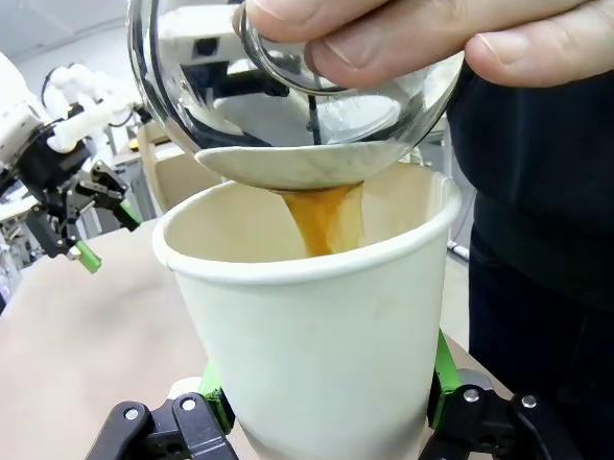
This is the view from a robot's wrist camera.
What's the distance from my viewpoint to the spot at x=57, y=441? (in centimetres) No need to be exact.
Looks like 27 centimetres.
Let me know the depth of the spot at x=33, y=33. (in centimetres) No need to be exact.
Maybe 366 centimetres.
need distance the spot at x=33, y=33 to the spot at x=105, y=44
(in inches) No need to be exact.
Roughly 54 inches.
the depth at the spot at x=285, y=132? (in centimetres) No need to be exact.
Somewhere near 9 centimetres.
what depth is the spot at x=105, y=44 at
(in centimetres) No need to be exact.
Roughly 490 centimetres.
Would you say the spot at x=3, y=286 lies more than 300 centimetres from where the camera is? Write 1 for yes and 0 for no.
0
